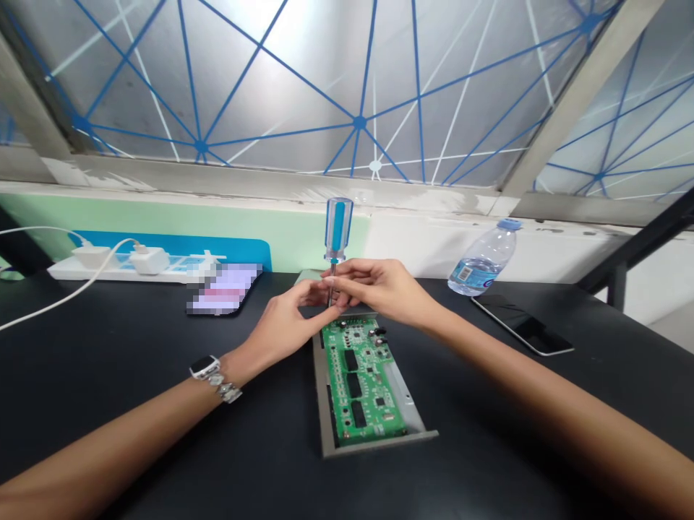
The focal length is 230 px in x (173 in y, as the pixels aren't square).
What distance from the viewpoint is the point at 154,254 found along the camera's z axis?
360 mm

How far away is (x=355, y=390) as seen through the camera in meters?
0.25

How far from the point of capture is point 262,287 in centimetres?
43.3

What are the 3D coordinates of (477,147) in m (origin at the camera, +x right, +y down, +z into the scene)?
(0.237, -0.272, 0.417)

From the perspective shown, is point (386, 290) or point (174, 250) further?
point (174, 250)

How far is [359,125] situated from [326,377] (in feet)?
1.58

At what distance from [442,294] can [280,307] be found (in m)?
0.36

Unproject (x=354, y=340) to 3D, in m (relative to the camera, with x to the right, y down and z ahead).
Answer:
(0.011, 0.146, 0.315)

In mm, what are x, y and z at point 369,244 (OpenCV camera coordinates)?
(45, -40, 457)

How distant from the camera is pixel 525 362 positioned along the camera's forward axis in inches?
8.10

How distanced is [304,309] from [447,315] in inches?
7.65

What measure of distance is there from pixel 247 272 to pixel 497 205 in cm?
55.1

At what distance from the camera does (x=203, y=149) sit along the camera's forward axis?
0.38m

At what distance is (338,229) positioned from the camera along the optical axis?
0.686 feet

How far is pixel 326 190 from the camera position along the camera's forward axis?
44.0 centimetres

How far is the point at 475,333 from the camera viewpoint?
0.22 meters

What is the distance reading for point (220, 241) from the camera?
0.42m

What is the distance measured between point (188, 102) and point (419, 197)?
1.421 feet

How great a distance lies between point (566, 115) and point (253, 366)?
0.66 meters
